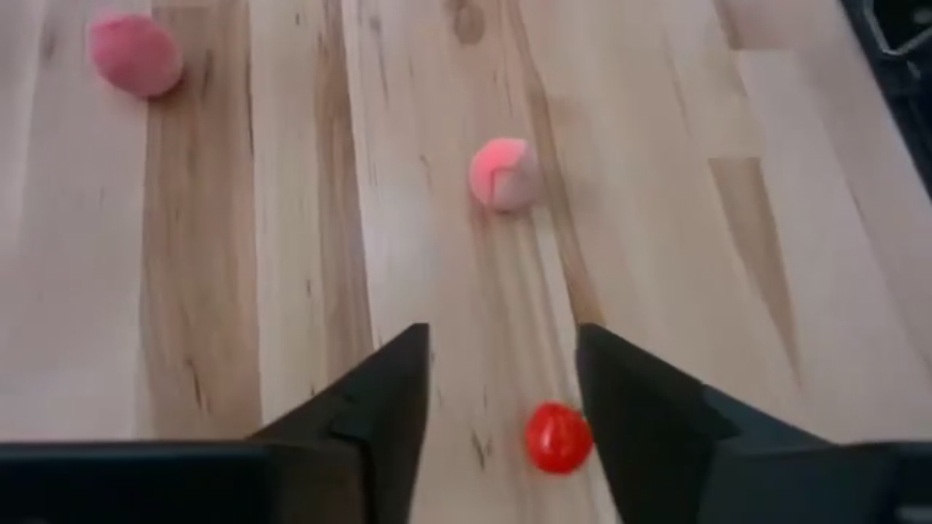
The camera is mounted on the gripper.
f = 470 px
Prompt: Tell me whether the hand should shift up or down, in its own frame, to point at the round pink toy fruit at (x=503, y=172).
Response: Up

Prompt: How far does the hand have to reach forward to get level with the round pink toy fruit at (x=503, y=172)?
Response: 102 mm

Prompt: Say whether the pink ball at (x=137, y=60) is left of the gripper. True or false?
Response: True

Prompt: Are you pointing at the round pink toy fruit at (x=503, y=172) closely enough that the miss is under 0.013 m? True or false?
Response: False

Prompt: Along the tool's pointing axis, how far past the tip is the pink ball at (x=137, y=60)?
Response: 111 mm

